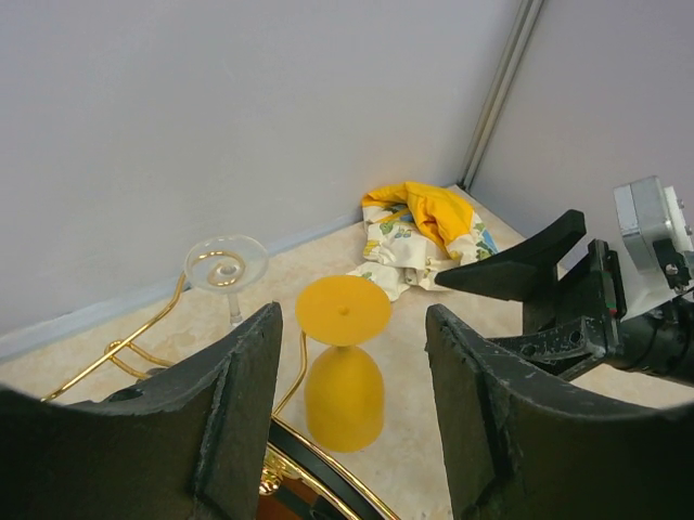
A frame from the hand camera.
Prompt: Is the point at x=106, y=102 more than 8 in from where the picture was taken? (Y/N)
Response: Y

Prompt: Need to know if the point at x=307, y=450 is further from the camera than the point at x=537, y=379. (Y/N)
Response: Y

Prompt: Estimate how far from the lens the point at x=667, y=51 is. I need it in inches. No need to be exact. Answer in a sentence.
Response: The scene depth at the point at x=667, y=51 is 24 in.

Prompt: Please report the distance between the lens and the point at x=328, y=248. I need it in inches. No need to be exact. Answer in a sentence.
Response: From the viewpoint of this photo, the point at x=328, y=248 is 29 in away.

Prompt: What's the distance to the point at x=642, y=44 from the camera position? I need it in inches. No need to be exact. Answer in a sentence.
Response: In camera coordinates, the point at x=642, y=44 has a depth of 25 in.

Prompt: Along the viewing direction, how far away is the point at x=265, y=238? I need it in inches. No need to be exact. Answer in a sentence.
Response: Looking through the camera, the point at x=265, y=238 is about 29 in away.

